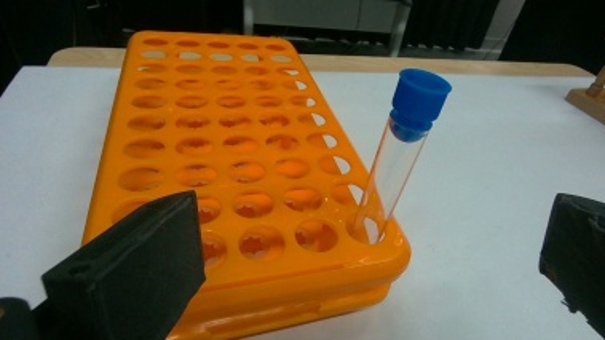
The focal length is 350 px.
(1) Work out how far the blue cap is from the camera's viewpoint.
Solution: ~103 millimetres
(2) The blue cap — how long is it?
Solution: ~23 millimetres
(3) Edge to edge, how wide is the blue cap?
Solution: ~14 millimetres
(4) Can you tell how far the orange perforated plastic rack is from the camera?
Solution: ~192 millimetres
